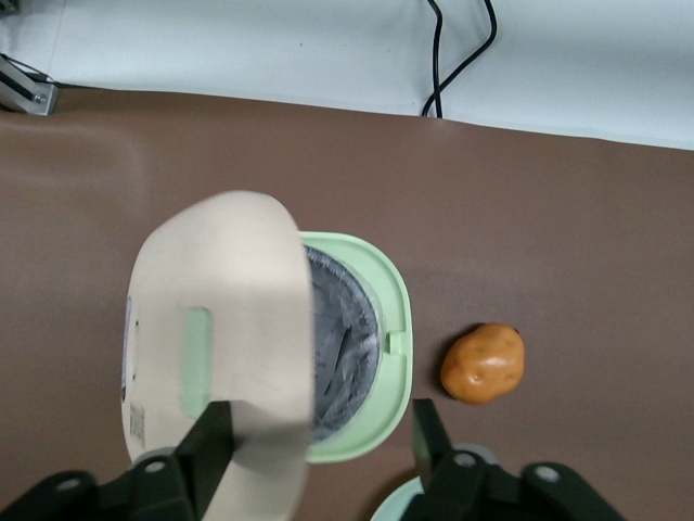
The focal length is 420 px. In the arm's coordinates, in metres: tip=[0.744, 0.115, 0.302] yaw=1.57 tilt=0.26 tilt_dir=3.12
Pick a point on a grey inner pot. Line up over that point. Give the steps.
Grey inner pot: at (344, 346)
Spot straight below the gripper: (325, 404)
Offset right in the picture ≈ 0.005 m
Offset up in the picture ≈ 0.013 m
Picture right, in the arm's axes = (cos(yaw), sin(yaw)) = (cos(1.57), sin(1.57)) = (0.001, 1.000)
Picture up, in the arm's axes = (-sin(yaw), cos(yaw)) = (-1.000, 0.001)
Move = offset right × picture right + offset up × picture up = 0.005 × (0.001, 1.000) + 0.013 × (-1.000, 0.001) = (-0.013, 0.005) m
Target = tip + move = (0.744, 0.115) + (-0.013, 0.005) = (0.731, 0.120) m
Distance to move = √((-0.013)² + 0.005²) = 0.014 m
Already lined up (within 0.02 m)? 0.014 < 0.02, so yes
